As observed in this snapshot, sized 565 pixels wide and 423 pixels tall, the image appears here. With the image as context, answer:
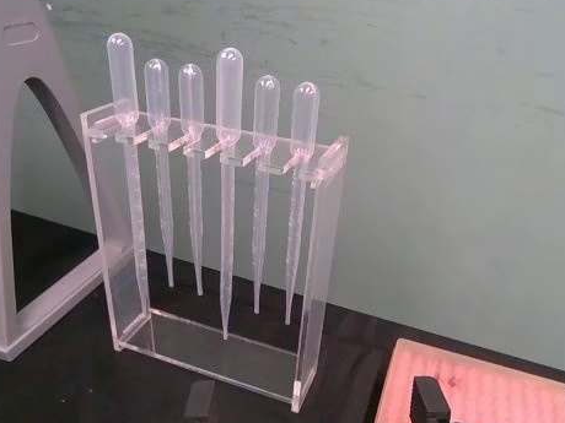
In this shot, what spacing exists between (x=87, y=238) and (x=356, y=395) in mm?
335

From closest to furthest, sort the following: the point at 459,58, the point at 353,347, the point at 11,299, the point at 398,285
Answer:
1. the point at 11,299
2. the point at 353,347
3. the point at 459,58
4. the point at 398,285

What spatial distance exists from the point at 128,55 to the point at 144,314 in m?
0.204

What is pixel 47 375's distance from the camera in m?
0.350

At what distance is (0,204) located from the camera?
0.326 metres

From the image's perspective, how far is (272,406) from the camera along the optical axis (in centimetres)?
33.6

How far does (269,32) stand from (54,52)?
14.47 inches

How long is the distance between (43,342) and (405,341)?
28.2 cm

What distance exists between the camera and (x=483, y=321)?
2.429 ft

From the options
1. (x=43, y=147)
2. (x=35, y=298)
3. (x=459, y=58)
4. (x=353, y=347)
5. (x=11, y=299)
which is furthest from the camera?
(x=43, y=147)

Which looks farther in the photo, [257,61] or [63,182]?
[63,182]

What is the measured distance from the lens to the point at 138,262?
354 mm

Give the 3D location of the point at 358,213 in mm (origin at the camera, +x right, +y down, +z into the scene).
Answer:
(114, 4, 734)

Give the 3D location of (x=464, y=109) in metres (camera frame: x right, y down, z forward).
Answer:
(0.227, -0.126, 0.609)

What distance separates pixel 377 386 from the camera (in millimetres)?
358

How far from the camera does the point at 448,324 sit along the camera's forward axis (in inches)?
30.10

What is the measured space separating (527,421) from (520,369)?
10.6 cm

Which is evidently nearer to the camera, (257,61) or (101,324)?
(101,324)

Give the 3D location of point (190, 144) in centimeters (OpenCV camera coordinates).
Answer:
(-5.3, -3.9, 28.3)

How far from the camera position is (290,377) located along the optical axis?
35.9 cm

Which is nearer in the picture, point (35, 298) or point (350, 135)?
point (35, 298)

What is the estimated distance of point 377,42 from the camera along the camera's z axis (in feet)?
2.001

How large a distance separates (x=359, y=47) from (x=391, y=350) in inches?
15.55
